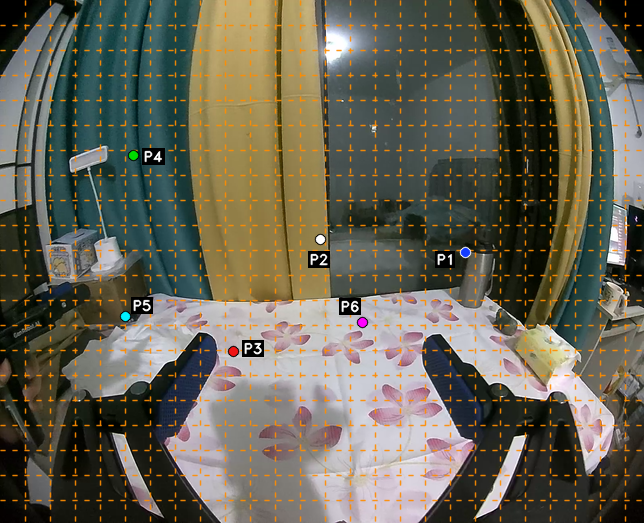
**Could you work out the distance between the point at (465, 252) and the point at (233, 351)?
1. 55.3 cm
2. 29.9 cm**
1. 55.3 cm

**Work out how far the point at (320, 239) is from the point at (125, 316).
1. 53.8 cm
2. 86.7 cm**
1. 53.8 cm

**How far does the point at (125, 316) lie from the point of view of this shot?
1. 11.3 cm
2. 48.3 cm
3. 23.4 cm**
2. 48.3 cm

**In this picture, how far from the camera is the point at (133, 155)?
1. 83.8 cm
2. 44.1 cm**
2. 44.1 cm

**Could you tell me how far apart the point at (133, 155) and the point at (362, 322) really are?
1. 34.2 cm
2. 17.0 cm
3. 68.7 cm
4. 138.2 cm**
3. 68.7 cm

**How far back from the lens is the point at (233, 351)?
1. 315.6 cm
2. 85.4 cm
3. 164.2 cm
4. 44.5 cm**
4. 44.5 cm

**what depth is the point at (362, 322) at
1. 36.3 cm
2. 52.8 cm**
2. 52.8 cm

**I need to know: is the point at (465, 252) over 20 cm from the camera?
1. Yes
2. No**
1. Yes

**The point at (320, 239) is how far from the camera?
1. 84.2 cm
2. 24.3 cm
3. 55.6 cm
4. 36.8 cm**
3. 55.6 cm

